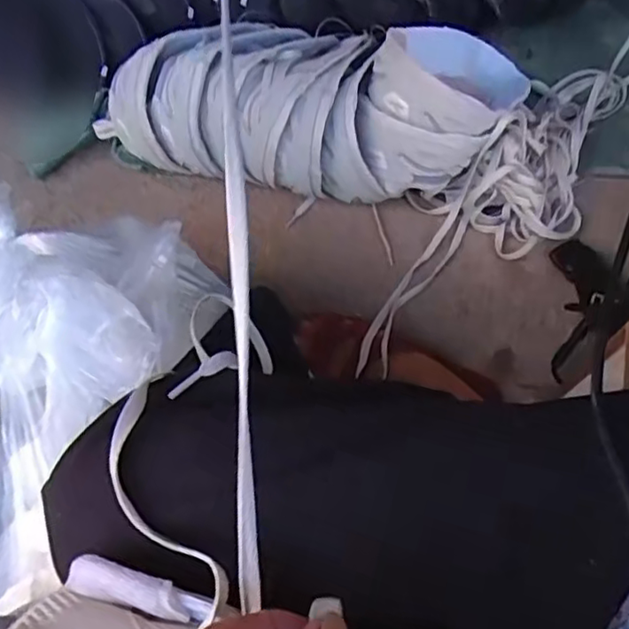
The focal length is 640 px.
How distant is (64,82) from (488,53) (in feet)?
1.634

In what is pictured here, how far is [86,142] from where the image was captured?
2.374 ft

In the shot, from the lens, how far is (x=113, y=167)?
2.380 ft

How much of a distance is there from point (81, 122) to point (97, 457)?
0.639 metres

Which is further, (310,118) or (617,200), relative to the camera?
(617,200)

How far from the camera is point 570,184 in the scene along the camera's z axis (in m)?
0.667

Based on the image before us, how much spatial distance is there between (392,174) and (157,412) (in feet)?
1.288

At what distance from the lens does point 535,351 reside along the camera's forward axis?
624mm

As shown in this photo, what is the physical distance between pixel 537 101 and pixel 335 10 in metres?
0.242

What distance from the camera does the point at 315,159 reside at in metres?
0.623

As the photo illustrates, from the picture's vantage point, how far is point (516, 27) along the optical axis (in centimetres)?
72.4

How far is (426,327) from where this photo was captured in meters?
0.648

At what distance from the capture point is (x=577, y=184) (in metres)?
0.668

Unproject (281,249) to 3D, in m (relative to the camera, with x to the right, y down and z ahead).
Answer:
(-0.035, -0.068, 0.674)

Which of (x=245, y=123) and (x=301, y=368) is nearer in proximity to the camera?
(x=301, y=368)

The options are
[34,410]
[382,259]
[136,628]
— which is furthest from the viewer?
[382,259]

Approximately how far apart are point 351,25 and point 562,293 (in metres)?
0.365

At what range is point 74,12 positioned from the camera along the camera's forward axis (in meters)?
0.727

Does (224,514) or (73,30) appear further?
(73,30)

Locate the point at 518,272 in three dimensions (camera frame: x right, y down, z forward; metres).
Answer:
(0.206, -0.043, 0.648)

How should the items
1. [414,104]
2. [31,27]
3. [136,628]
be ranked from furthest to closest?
[31,27]
[414,104]
[136,628]

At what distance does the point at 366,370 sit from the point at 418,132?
22.3cm

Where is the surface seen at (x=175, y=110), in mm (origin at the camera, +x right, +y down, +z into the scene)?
(-137, -201, 631)
